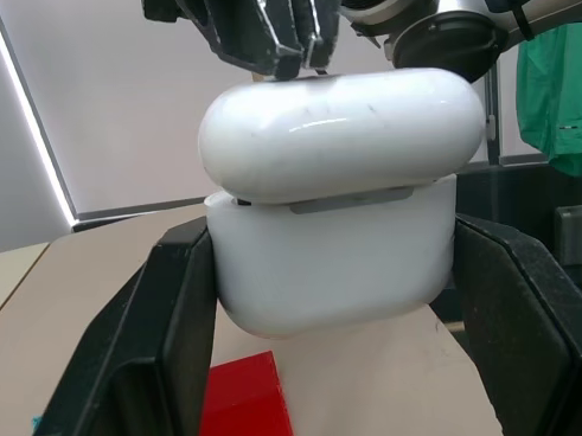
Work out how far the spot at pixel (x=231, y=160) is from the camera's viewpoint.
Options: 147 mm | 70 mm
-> 70 mm
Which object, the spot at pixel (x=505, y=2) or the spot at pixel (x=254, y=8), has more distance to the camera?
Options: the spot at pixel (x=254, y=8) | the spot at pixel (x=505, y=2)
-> the spot at pixel (x=505, y=2)
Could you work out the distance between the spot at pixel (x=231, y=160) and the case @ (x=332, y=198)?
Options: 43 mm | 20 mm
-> 20 mm
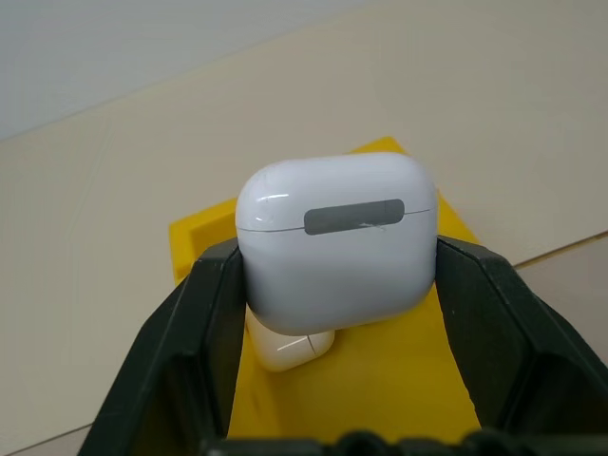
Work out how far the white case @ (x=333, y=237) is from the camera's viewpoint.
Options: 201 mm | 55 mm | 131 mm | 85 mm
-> 85 mm
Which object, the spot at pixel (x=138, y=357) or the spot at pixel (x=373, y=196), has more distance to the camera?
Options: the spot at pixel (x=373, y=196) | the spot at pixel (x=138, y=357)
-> the spot at pixel (x=373, y=196)
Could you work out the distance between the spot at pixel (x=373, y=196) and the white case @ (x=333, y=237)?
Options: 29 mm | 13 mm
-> 13 mm
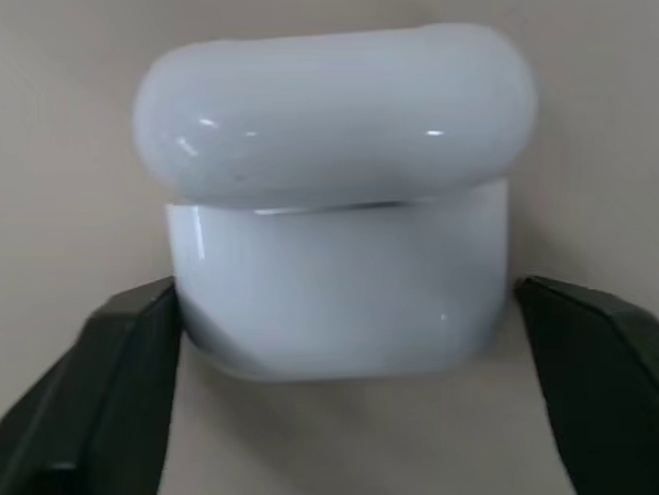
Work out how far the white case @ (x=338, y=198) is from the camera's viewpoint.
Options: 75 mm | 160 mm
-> 75 mm
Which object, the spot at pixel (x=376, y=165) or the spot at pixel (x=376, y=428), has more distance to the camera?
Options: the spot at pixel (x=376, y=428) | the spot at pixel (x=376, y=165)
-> the spot at pixel (x=376, y=428)
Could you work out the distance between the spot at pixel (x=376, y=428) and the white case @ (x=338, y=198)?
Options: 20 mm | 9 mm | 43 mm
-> 43 mm
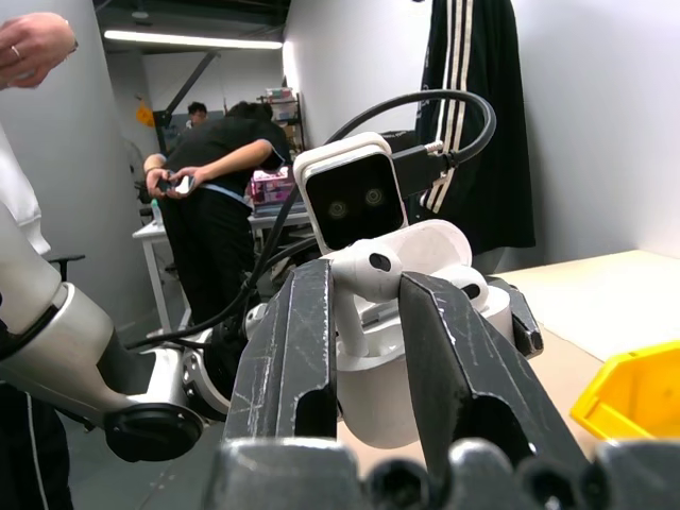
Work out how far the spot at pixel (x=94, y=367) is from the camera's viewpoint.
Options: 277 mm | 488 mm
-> 277 mm
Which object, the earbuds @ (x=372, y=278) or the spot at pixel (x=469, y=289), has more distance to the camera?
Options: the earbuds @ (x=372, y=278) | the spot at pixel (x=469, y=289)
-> the spot at pixel (x=469, y=289)
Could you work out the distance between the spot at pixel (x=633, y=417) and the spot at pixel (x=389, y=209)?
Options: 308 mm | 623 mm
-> 308 mm
